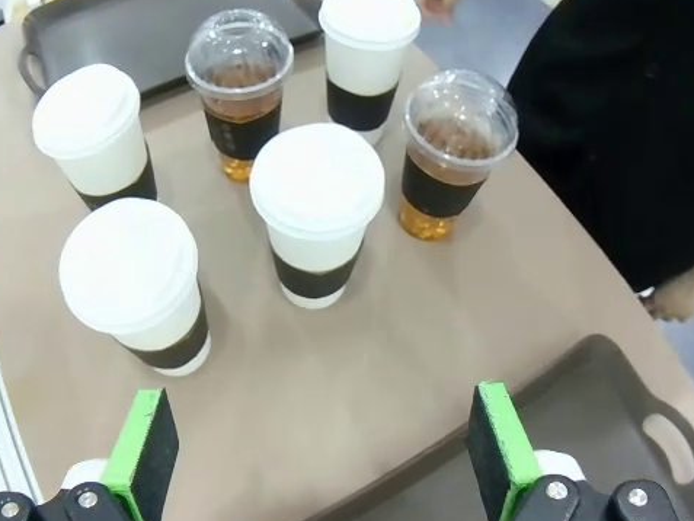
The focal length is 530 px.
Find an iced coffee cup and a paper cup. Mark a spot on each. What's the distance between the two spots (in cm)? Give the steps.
Iced coffee cup: at (460, 120), depth ≈ 36.9 cm
Paper cup: at (85, 121), depth ≈ 35.6 cm
Difference across the image ≈ 27.8 cm
Depth difference = 36.9 − 35.6 = 1.3 cm
Total distance = √(difference across the image² + depth difference²) = √(27.8² + 1.3²) = 27.8 cm
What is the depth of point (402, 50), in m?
0.445
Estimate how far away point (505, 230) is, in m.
0.525
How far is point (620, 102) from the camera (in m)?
0.501
